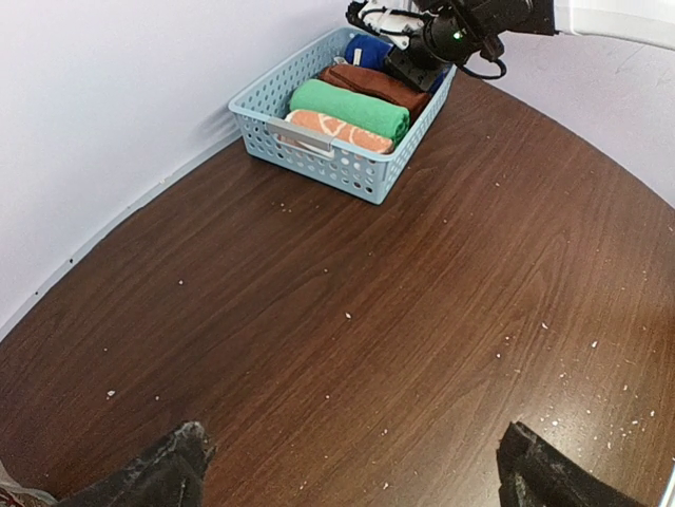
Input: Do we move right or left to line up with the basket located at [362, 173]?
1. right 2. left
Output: 1.
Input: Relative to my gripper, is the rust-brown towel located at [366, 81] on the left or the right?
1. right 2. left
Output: 1.
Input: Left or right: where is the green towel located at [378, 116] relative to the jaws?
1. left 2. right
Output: 2.
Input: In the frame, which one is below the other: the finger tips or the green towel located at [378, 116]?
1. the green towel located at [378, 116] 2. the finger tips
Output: 2.
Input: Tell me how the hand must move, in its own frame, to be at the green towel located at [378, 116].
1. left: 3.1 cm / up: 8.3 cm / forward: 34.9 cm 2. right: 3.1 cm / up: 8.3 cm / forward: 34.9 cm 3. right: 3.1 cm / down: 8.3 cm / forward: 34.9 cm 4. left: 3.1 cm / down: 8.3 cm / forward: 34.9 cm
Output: 2.
